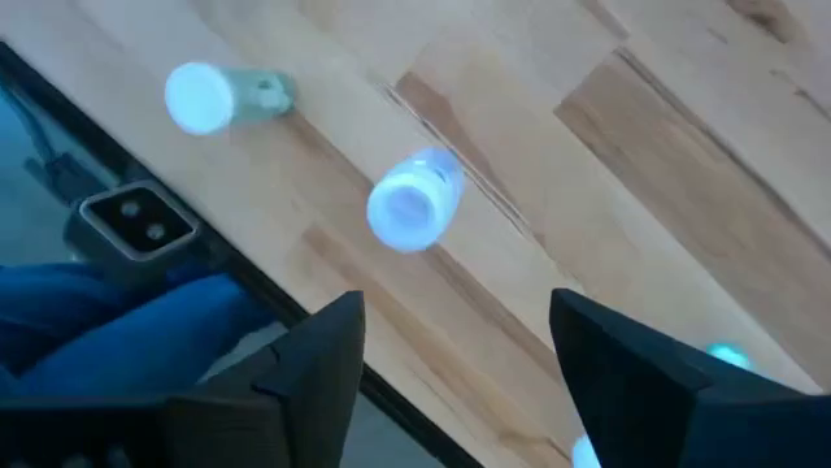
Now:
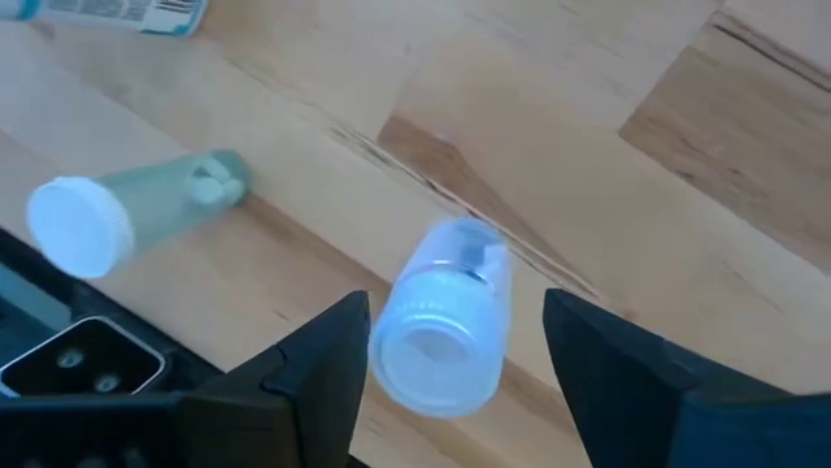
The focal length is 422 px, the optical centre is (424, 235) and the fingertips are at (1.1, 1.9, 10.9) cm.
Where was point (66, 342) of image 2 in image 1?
[127, 197]
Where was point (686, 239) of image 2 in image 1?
[585, 190]
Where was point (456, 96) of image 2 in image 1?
[454, 66]
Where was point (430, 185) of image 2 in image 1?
[425, 124]
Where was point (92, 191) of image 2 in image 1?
[212, 75]
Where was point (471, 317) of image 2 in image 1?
[433, 193]
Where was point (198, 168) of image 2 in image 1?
[262, 82]
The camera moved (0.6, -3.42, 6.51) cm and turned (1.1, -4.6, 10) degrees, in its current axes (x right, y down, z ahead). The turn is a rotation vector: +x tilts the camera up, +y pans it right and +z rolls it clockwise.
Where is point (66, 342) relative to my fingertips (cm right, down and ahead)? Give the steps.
In image 1: (127, 197)
Lens distortion: small
Without the rotation = (127, 197) rotated by (-1.1, 4.6, -10) degrees = (174, 253)
Shift in x = 174 − 66 = 108 px
Pixels from centre = 174 − 424 = -250 px
Depth = (focal length × move right − pixels from centre × move ahead) ÷ shift = (422 × 0.6 − (-250) × 6.51) ÷ 108 = (253.2 − (-1627.5)) ÷ 108 = 1880.7 ÷ 108 = 17.4 cm
Right of the camera ≈ -15.0 cm
Down from the camera ≈ 4.5 cm
From the fingertips = (right, down, depth) − fingertips = (-15.0, 4.5, 17.4) − (1.1, 1.9, 10.9) = (-16.1, 2.6, 6.5) cm
Between the fingers? no
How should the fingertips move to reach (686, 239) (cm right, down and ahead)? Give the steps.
In image 1: (585, 190)
Lens distortion: small
Without the rotation = (585, 190) rotated by (-1.1, 4.6, -10) degrees = (614, 166)
Shift in y = 166 − 239 = -73 px
Pixels from centre = 166 − 235 = -69 px
Depth = (focal length × move down − pixels from centre × move ahead) ÷ shift = (422 × (-3.42) − (-69) × 6.51) ÷ (-73) = (-1443.24 − (-449.19)) ÷ (-73) = -994.05 ÷ (-73) = 13.6 cm
Right of the camera = (x − centre x) × depth ÷ focal length = (686 − 424) × 13.6 ÷ 422 = 8.4 cm
Down from the camera = (y − centre y) × depth ÷ focal length = (239 − 235) × 13.6 ÷ 422 = 0.1 cm
From the fingertips = (right, down, depth) − fingertips = (8.4, 0.1, 13.6) − (1.1, 1.9, 10.9) = (7.3, -1.8, 2.7) cm
Between the fingers? no
